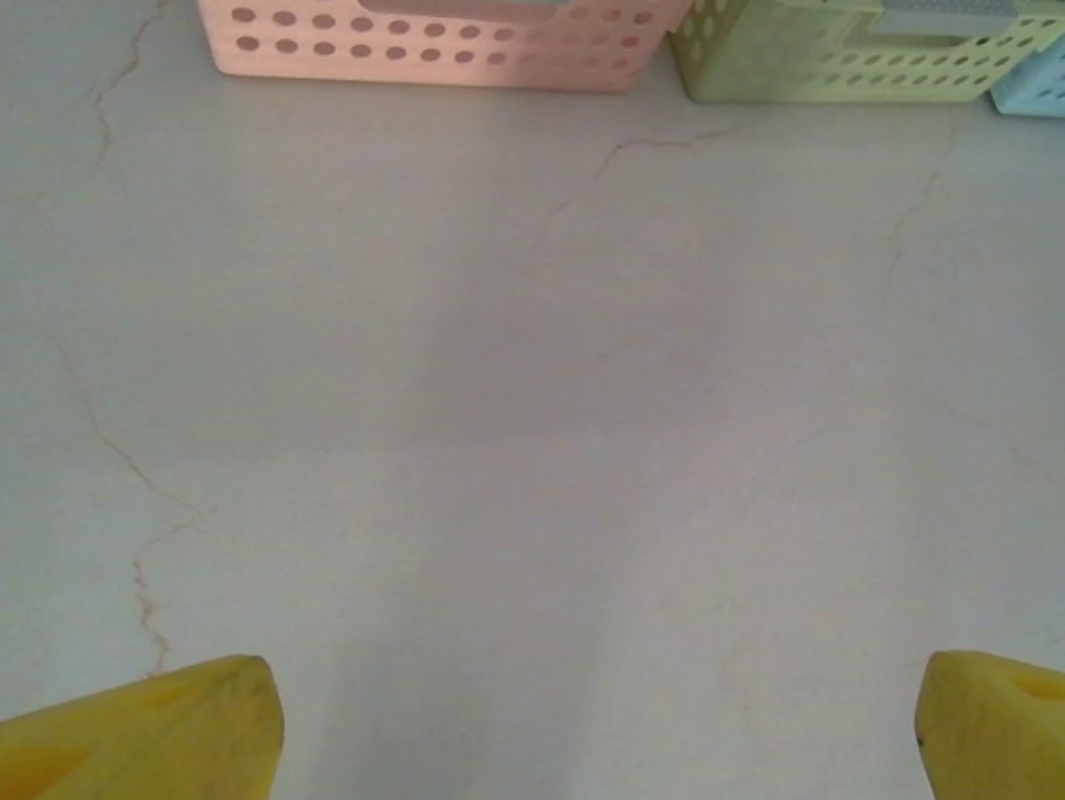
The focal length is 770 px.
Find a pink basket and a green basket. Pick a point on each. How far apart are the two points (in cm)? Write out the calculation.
Pink basket: pixel (287, 8), depth ≈ 28.8 cm
Green basket: pixel (804, 18), depth ≈ 33.6 cm
Offset across the image ≈ 21.1 cm
Depth offset = 33.6 − 28.8 = 4.8 cm
Distance = √(offset across the image² + depth offset²) = √(21.1² + 4.8²) = 21.6 cm
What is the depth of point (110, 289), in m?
0.28
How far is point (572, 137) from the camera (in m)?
0.37
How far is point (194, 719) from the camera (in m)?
0.08
